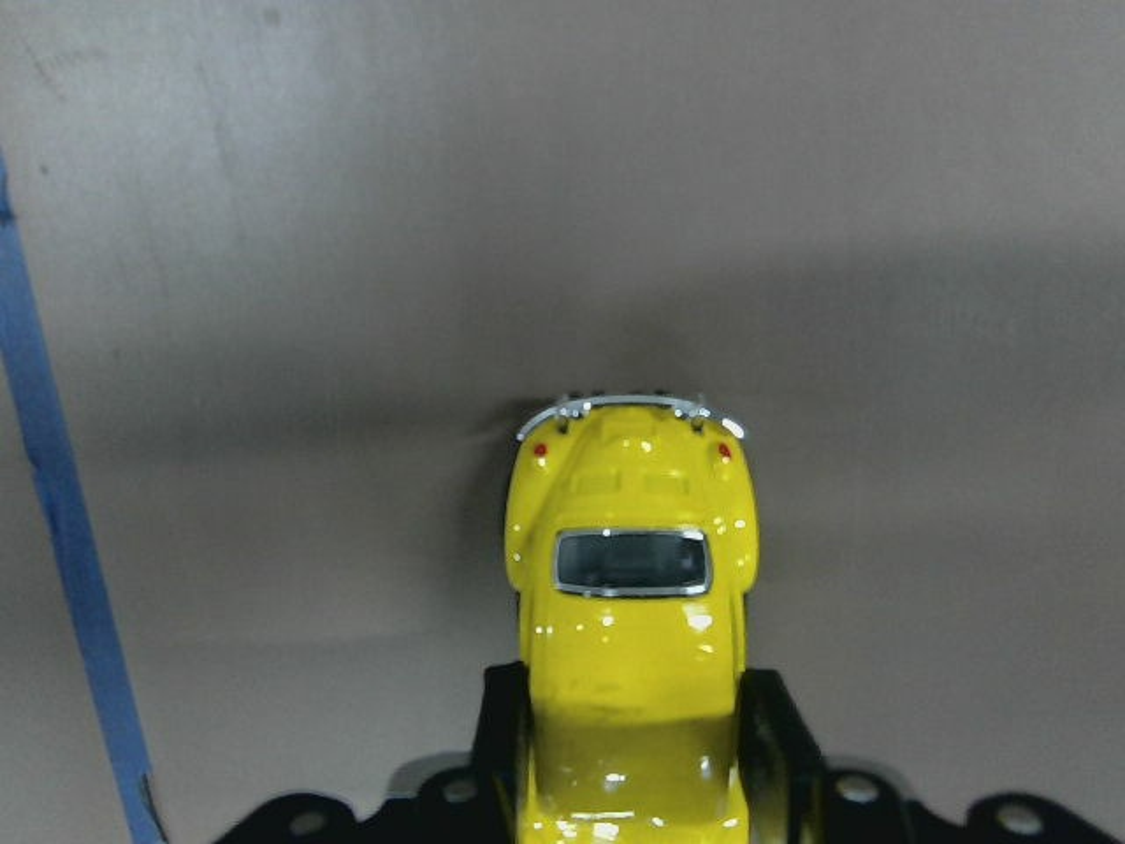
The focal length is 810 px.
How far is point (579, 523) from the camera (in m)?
0.138
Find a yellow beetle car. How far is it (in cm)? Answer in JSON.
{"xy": [630, 526], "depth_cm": 13.7}
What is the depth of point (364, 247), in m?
0.157
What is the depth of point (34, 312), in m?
0.166
